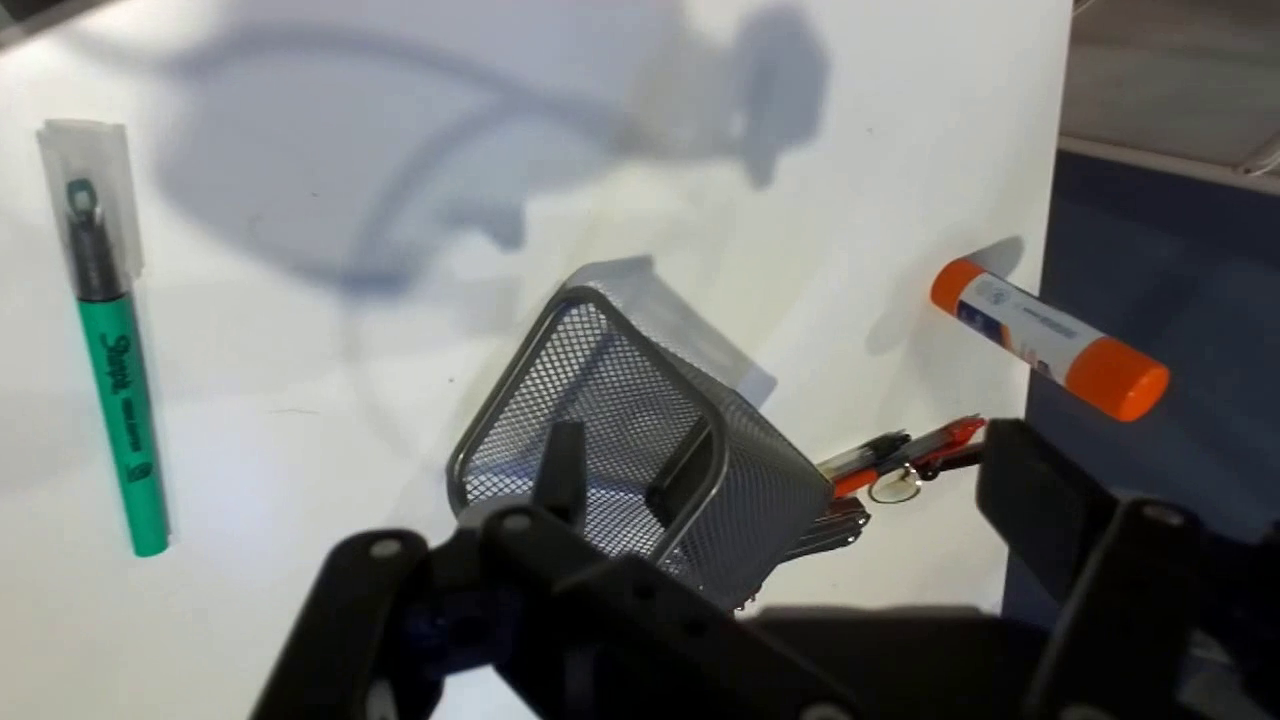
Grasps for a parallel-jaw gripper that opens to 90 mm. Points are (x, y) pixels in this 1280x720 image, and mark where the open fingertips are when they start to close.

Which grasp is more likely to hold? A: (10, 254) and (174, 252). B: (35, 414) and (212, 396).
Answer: B

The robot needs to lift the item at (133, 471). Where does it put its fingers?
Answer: [[54, 410], [196, 395]]

